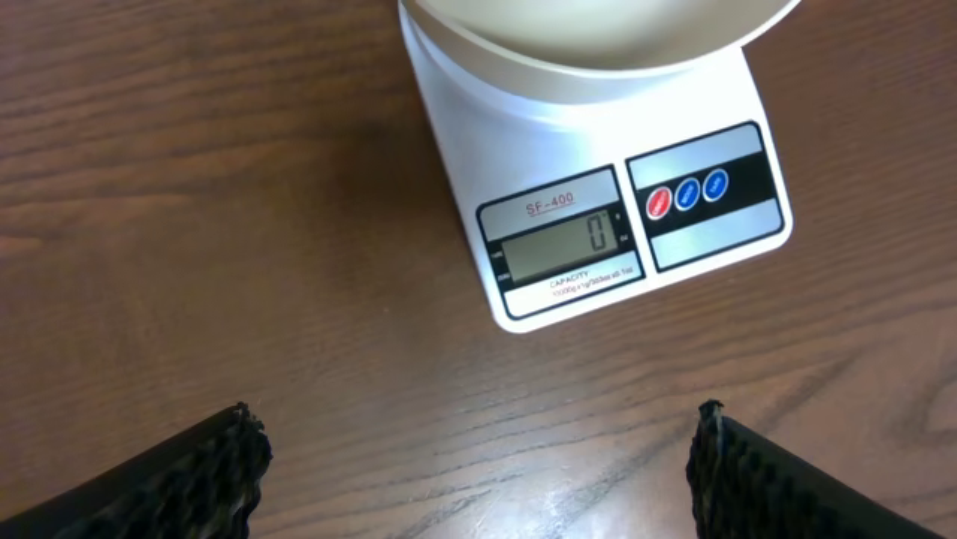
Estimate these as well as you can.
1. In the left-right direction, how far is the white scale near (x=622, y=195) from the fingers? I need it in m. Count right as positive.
+0.065
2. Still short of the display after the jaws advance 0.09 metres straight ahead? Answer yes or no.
Yes
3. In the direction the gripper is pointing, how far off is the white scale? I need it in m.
0.146
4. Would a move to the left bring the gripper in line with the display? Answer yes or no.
No
